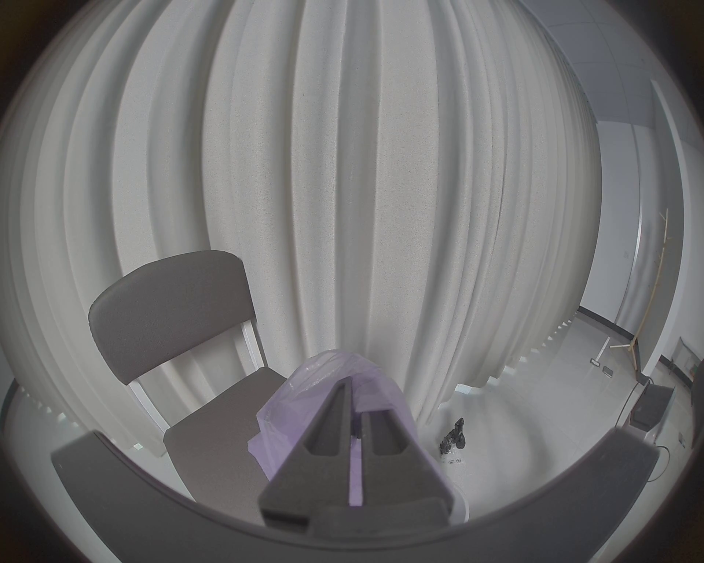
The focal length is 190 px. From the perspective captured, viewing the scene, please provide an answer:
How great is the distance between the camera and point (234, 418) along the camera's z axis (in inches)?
14.04

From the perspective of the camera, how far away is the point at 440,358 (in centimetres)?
56.7

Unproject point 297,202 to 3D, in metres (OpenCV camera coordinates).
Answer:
(-0.121, -0.178, 0.393)

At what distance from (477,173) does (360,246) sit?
1.112 feet

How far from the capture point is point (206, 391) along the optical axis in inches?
17.63

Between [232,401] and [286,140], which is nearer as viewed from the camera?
[286,140]

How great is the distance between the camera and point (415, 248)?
0.415 meters

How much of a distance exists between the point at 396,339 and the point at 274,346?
34.2 centimetres

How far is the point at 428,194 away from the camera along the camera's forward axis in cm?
36.5

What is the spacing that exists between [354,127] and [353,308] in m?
0.378

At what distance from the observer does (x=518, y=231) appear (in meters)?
0.585

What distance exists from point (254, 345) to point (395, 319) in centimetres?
42.9

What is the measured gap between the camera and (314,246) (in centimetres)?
37.7

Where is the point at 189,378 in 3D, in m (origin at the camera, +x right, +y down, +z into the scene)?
(-0.493, 0.291, 0.423)

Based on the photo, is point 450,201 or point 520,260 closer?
point 450,201

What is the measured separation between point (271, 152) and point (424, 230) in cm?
36.0

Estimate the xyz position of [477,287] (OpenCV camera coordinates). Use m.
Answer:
(0.368, 0.015, 0.495)

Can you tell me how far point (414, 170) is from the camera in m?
0.361

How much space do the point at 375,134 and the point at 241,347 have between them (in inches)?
27.51

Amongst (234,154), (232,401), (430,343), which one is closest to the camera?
(234,154)

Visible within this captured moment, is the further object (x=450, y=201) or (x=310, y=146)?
(x=450, y=201)

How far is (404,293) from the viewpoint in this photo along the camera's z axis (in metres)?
0.460

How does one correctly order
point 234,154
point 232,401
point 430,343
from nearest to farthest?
point 234,154 < point 232,401 < point 430,343
